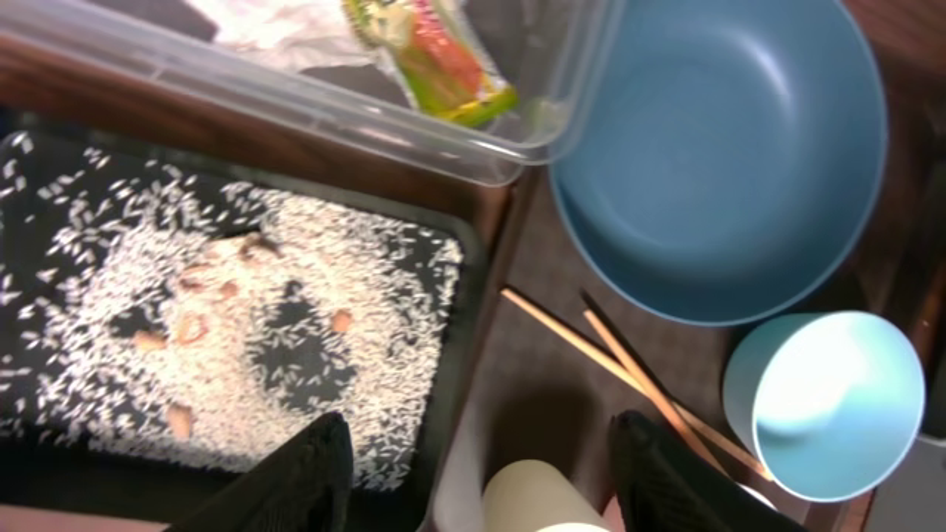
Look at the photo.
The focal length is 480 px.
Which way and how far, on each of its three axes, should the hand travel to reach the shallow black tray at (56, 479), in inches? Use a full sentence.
The three-part move needed to put the fingertips on the shallow black tray is 8.8 inches to the left, 5.6 inches down and 4.2 inches forward.
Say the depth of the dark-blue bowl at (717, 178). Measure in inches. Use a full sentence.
Along the camera's viewing axis, the dark-blue bowl is 12.3 inches out.
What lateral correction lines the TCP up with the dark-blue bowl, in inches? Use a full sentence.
To line the gripper up with the dark-blue bowl, it needs to move 6.2 inches to the right.
